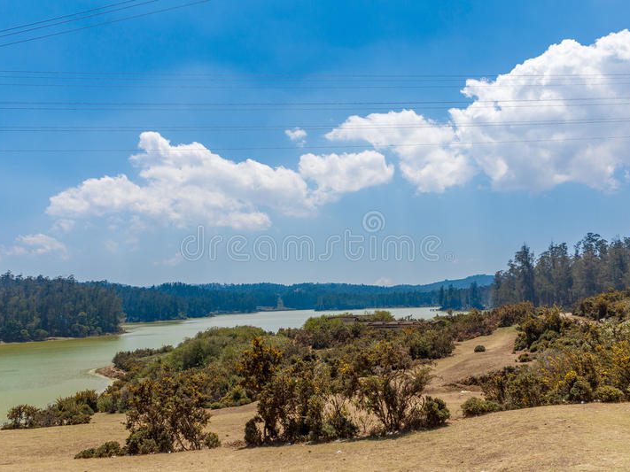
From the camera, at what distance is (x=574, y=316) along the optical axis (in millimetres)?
36414

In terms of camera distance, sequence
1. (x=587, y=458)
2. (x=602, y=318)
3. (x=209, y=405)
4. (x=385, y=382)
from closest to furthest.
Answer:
(x=587, y=458), (x=385, y=382), (x=209, y=405), (x=602, y=318)

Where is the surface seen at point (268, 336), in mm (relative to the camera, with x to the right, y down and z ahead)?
(-4851, 10493, 45545)

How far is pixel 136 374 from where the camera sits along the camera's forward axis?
38.2 meters

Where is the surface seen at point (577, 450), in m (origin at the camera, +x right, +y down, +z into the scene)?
(4.57, 3.74, 7.64)

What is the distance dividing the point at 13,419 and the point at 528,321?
29027 mm

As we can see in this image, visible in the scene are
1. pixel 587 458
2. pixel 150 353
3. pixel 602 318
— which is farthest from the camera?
pixel 150 353

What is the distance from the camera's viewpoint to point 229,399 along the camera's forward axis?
24.3 meters

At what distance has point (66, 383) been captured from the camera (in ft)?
127

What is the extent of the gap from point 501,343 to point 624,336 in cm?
1408

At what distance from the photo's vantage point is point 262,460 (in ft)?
35.4

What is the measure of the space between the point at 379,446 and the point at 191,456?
511 cm

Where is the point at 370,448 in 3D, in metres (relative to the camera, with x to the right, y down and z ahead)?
(1.36, 5.19, 10.71)

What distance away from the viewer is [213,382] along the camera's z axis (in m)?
27.9

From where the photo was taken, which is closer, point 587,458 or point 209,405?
point 587,458

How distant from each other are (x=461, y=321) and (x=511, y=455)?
37137mm

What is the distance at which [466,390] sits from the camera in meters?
20.1

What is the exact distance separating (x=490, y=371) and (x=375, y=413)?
11.6 meters

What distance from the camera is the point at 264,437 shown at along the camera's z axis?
1309 cm

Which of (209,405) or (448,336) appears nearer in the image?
(209,405)

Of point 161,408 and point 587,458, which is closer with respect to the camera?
point 587,458

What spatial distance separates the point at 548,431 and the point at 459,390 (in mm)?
11588

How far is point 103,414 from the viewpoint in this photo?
24486mm
